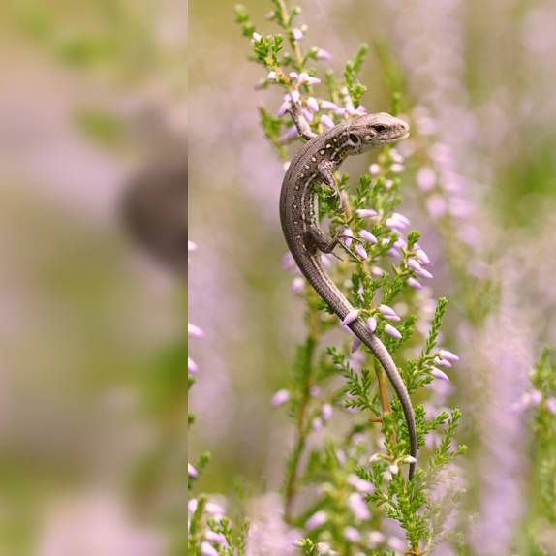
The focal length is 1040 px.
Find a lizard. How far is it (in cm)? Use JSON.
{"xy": [321, 242], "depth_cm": 22.3}
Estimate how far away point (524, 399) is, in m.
0.294
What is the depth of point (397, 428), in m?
0.236
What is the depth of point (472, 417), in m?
0.292
